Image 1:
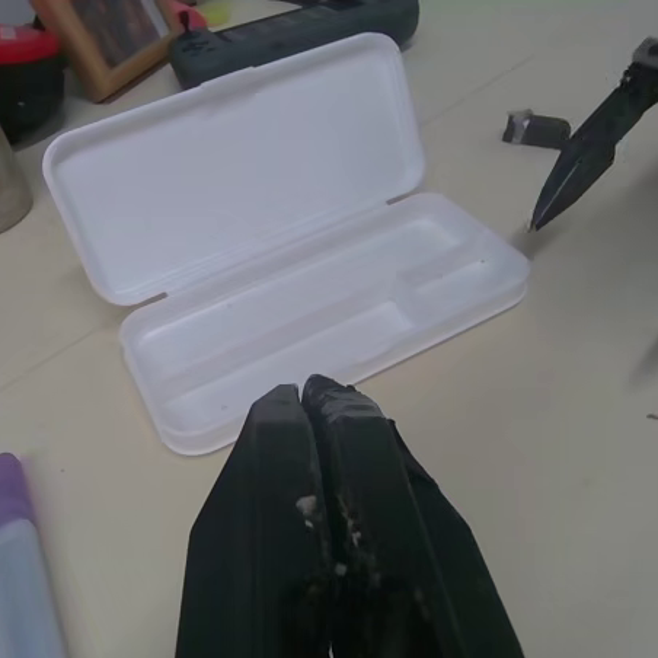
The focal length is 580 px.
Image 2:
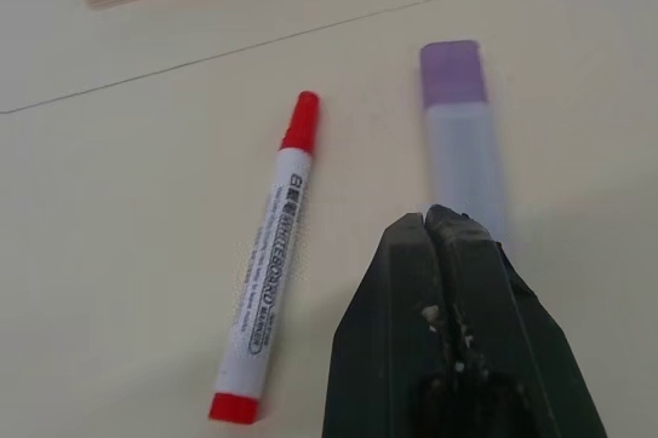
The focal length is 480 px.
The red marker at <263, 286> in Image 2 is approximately 1.6 centimeters in width.
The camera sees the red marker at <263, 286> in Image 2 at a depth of 17.0 centimeters.
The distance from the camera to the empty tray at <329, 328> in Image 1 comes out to 30.1 centimeters.
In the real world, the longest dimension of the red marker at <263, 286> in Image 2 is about 13.4 centimeters.
